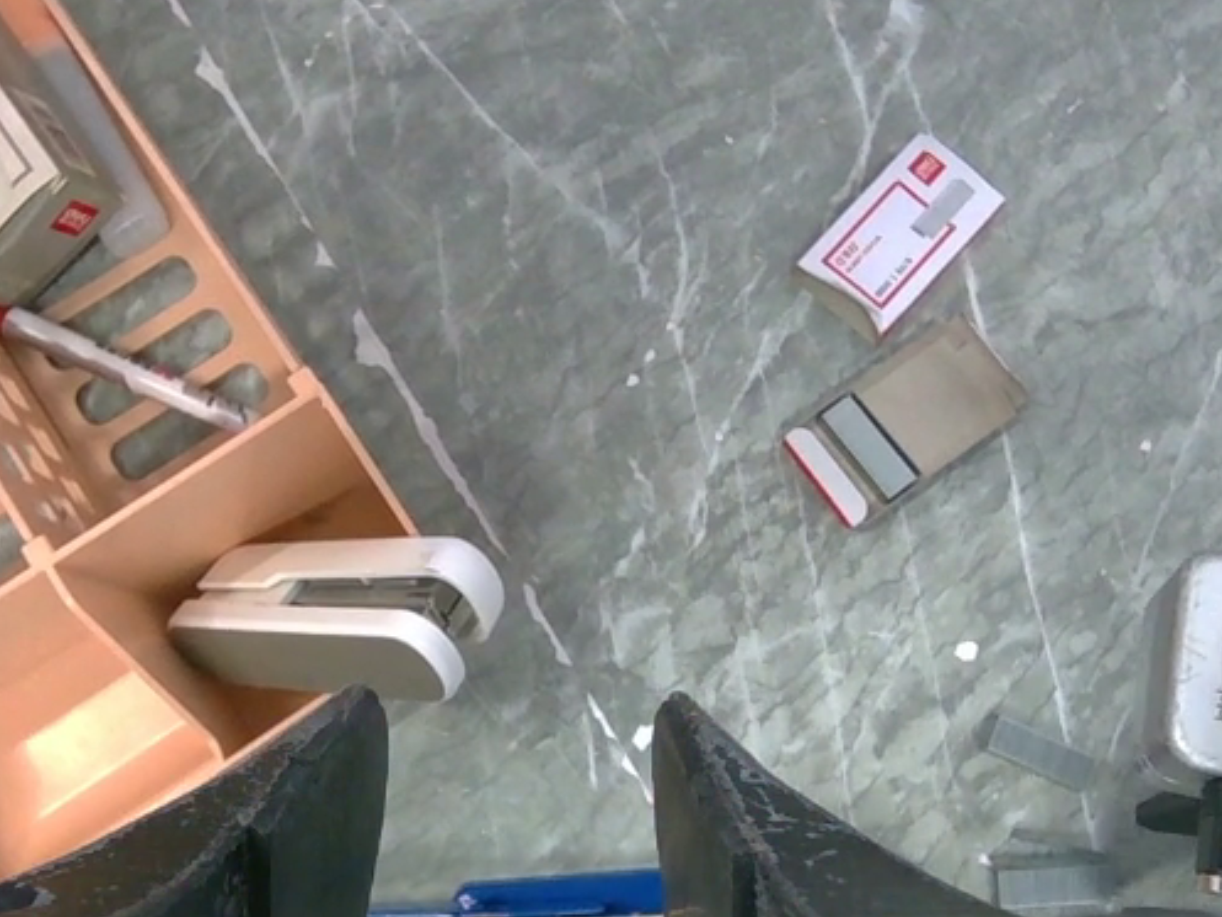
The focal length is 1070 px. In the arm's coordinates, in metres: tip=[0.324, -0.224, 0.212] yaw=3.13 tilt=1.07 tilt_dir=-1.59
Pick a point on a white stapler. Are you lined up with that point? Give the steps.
White stapler: at (320, 615)
Where the gripper would land, going straight down: (529, 752)
Error right in the image ≈ -0.056 m
Error up in the image ≈ 0.033 m
Image right, in the arm's axes = (cos(yaw), sin(yaw)) = (cos(3.13), sin(3.13)) = (-1.000, 0.012)
Image up, in the arm's axes = (-sin(yaw), cos(yaw)) = (-0.012, -1.000)
Move = error right × image right + error up × image up = -0.056 × (-1.000, 0.012) + 0.033 × (-0.012, -1.000) = (0.056, -0.034) m
New position = tip + move = (0.324, -0.224) + (0.056, -0.034) = (0.380, -0.258) m
Distance to move = √(0.056² + (-0.034)²) = 0.066 m
Lined up (within 0.02 m)? 0.066 ≥ 0.02, so no
